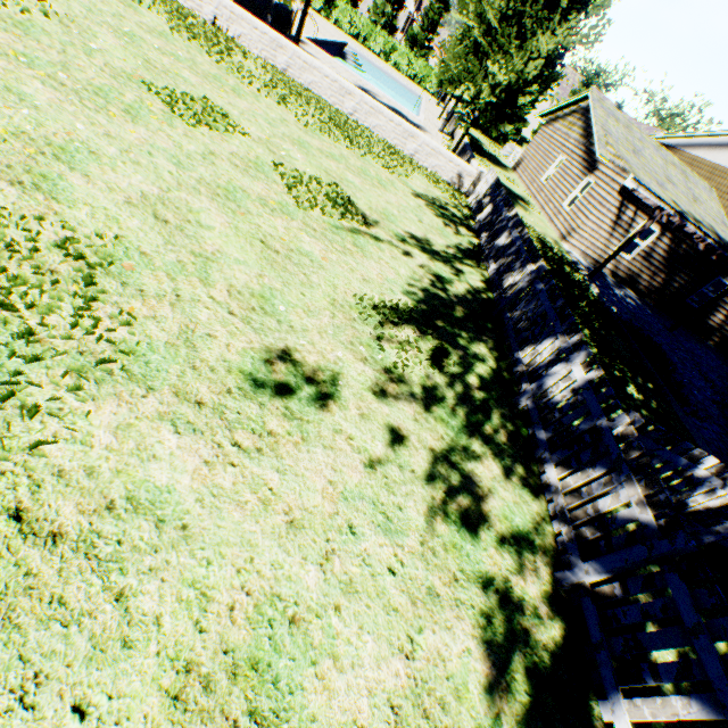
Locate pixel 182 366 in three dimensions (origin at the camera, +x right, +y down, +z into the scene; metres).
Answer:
(-1.60, 0.03, 3.22)

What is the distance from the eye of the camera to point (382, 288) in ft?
19.4

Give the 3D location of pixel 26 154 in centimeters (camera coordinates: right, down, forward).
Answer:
(-369, -229, 398)

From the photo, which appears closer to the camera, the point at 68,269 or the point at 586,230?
the point at 68,269

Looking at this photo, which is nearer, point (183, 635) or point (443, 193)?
point (183, 635)

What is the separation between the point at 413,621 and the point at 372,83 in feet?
130

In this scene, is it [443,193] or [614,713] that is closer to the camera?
[614,713]

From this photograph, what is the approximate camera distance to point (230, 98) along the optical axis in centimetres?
821

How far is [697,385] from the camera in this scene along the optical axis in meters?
12.2

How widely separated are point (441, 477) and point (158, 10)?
1368 cm

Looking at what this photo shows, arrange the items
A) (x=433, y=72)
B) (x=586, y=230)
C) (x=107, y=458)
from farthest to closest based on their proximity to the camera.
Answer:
(x=433, y=72), (x=586, y=230), (x=107, y=458)

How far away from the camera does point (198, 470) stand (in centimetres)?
272

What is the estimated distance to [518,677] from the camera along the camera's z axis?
9.45ft

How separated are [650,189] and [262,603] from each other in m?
19.9

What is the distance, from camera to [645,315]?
1577 cm

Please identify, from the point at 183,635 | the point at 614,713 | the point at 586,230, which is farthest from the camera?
the point at 586,230

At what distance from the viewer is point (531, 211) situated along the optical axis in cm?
1945

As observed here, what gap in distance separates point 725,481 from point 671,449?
3.32ft

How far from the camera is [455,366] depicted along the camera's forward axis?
5445mm

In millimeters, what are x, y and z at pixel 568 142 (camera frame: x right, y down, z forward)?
(12174, -13191, 21703)

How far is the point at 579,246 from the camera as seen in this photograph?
17297 millimetres

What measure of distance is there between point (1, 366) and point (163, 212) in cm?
270

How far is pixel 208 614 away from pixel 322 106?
13.6 m
